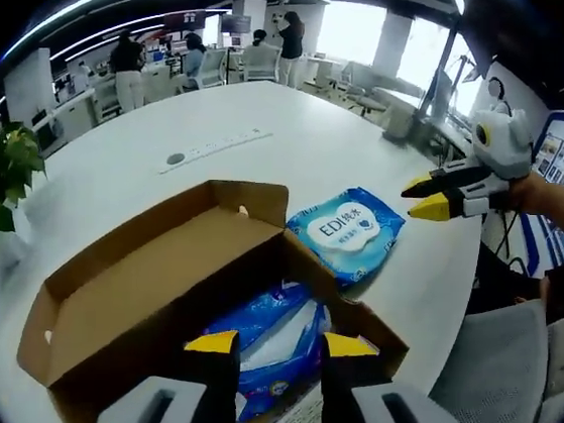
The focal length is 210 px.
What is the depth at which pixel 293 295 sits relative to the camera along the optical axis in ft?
0.640

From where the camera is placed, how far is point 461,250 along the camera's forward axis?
32.7 centimetres

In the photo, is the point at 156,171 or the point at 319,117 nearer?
the point at 156,171

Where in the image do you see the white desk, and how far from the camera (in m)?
(150, 185), 0.346 m

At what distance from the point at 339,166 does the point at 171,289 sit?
406 millimetres

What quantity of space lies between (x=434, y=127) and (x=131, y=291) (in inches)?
37.64

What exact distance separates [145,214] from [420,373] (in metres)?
0.414

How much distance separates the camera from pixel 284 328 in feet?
0.547

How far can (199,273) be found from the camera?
0.511ft

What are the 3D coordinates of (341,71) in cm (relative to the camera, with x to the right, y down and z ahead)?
(107.0, -260.6, 317.4)

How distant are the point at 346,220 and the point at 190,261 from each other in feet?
0.662

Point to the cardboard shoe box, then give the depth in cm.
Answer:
[165, 296], 13.7 cm

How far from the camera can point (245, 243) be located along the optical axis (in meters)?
0.181

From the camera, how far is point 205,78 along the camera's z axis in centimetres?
203.2

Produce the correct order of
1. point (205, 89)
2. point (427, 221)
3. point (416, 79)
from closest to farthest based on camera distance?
point (427, 221), point (205, 89), point (416, 79)

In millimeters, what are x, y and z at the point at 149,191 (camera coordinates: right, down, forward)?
(-240, -43, 334)

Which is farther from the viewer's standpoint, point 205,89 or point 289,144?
point 205,89

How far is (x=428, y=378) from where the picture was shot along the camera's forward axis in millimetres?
161

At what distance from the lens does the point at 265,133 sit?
1.686 ft
